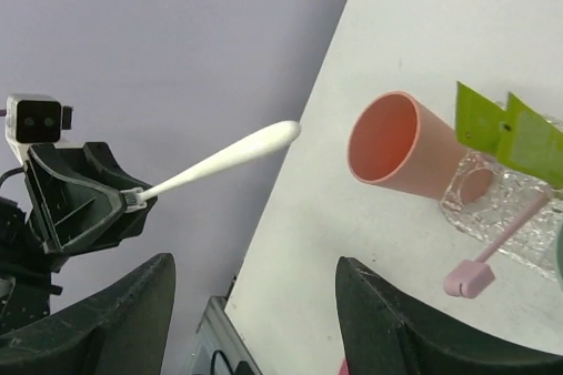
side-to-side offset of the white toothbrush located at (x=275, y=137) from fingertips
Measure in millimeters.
right by 11 millimeters
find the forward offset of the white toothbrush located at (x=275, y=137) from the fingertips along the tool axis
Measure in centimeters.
10.8 centimeters
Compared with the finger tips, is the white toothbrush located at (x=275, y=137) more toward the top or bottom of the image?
top
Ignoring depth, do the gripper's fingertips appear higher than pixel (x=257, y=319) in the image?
yes
